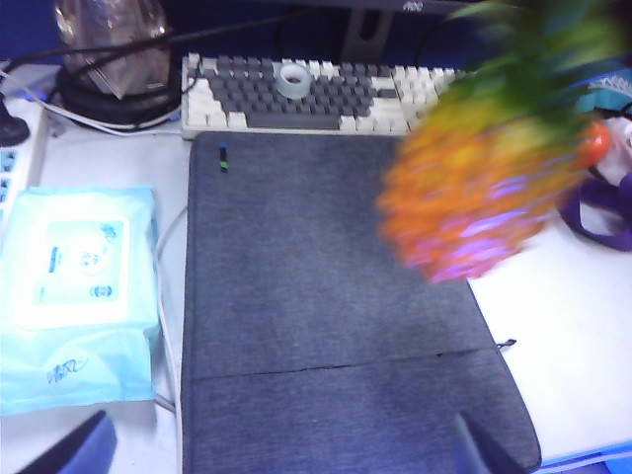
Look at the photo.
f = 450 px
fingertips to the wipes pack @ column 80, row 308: 29.7 cm
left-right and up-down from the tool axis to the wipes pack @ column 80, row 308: left by 17.5 cm and down by 12.9 cm
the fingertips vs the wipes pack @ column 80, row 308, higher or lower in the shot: lower
